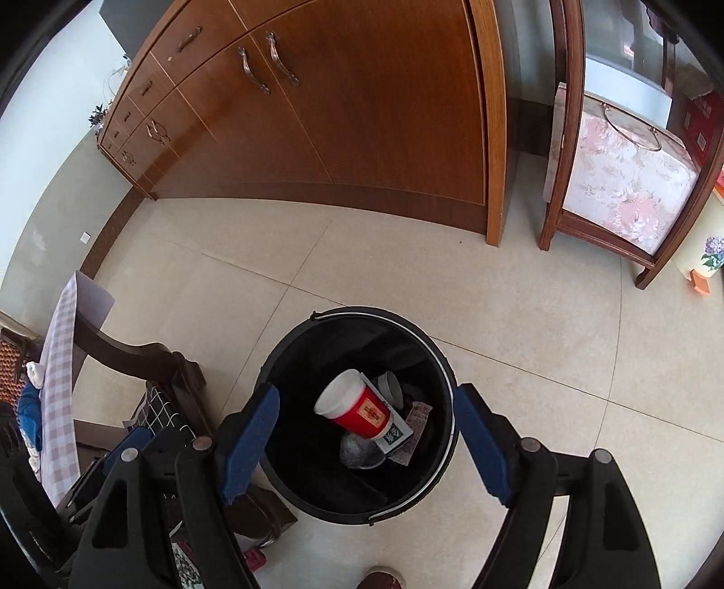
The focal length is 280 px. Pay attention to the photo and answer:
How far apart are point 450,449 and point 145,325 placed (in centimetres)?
120.0

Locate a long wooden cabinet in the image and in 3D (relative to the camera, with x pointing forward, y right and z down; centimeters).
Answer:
(362, 113), at (41.5, -0.4, -36.1)

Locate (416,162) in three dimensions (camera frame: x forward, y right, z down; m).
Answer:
(0.479, 0.100, -0.289)

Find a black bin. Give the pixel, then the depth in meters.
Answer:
[358,314], 0.316 meters

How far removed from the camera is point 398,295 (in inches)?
23.26

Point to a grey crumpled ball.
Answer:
(358, 449)

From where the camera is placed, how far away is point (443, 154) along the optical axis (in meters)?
0.428

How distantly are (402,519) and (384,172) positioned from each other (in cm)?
68.9

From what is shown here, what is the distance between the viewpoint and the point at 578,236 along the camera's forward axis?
1.379 feet

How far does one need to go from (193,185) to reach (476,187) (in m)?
1.261

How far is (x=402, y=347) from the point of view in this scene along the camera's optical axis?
343 millimetres

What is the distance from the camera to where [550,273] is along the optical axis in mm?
497

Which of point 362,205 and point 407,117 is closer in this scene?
point 407,117

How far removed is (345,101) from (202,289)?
2.434 feet

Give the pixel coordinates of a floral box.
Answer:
(629,181)

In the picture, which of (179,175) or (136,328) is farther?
(179,175)

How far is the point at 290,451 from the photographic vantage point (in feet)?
1.072

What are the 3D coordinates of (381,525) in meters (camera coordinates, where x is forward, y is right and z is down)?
(0.400, 0.030, 0.391)

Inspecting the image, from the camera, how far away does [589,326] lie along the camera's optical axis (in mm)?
426

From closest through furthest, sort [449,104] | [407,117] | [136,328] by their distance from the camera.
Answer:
[449,104]
[407,117]
[136,328]

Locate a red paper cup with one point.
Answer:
(360,410)

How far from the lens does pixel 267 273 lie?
0.749m
